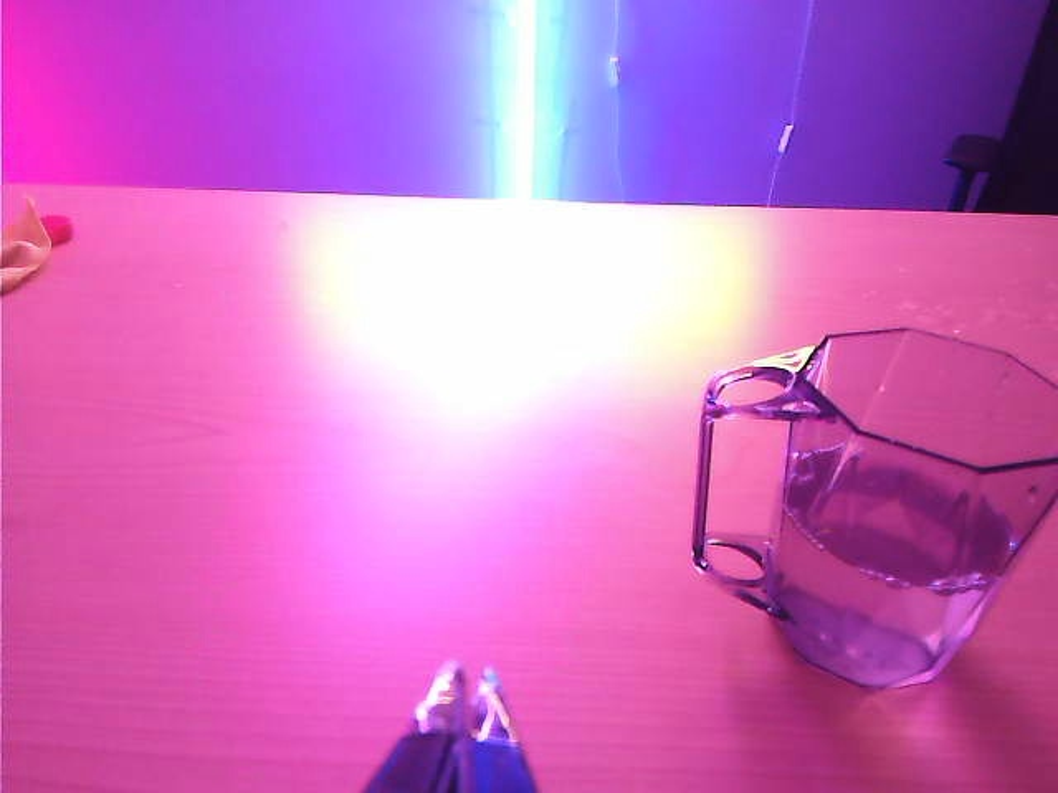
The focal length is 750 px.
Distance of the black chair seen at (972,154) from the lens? around 1481 millimeters
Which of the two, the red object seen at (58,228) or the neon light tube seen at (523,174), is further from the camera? the neon light tube
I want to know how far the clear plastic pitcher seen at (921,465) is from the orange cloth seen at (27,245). around 623 millimeters
